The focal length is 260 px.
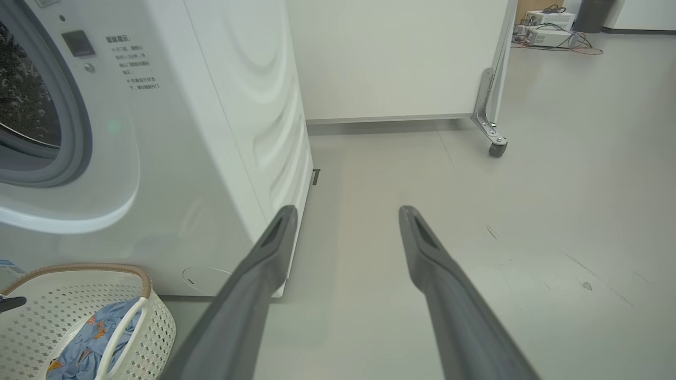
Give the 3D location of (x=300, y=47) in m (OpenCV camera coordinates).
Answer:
(-0.106, -0.417, 0.775)

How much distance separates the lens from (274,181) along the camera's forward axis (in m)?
0.459

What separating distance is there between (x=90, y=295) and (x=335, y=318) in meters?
0.464

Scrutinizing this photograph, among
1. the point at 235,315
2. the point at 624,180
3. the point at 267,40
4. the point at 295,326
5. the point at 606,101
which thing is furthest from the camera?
the point at 606,101

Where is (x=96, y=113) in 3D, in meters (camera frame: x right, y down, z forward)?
(-0.258, -0.078, 0.269)

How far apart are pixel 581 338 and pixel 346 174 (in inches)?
24.69

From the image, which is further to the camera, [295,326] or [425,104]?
[425,104]

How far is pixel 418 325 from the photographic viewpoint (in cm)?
45.6

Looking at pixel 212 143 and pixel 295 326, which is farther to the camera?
pixel 295 326

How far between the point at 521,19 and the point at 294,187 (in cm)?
269.8

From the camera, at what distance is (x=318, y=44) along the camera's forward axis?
2.526 feet

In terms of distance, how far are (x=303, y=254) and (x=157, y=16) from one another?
0.492 metres

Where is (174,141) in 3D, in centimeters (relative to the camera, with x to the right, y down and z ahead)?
(-16.8, -4.6, 26.6)

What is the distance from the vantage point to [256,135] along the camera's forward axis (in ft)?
1.266

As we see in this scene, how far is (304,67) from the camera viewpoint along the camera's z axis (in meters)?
0.811

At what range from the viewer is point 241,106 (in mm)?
337

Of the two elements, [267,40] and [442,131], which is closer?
[267,40]

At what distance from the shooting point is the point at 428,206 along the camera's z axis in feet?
2.239

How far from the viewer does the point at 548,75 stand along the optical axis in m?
1.364

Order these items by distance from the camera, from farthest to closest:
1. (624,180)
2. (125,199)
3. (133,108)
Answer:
1. (624,180)
2. (125,199)
3. (133,108)

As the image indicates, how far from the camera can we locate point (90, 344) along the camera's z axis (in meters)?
0.409

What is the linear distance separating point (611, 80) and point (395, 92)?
1.329 m

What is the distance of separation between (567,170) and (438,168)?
38.7 centimetres
